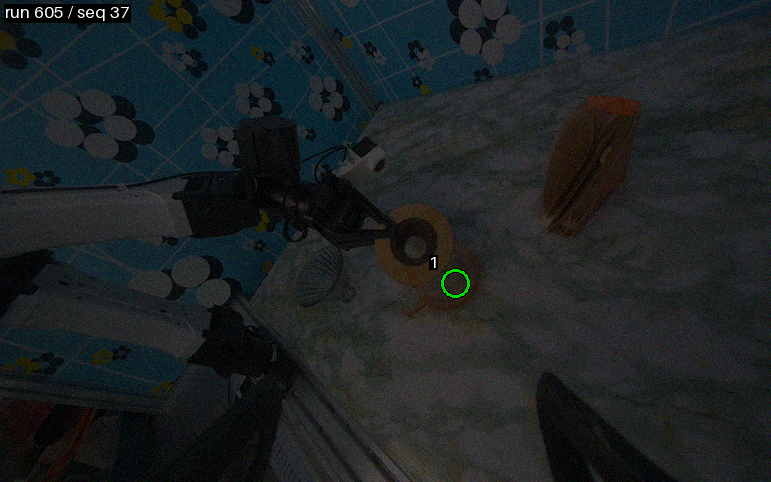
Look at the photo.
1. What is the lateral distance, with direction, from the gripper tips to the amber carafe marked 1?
0.078 m to the right.
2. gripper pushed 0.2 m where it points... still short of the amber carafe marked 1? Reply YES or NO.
YES.
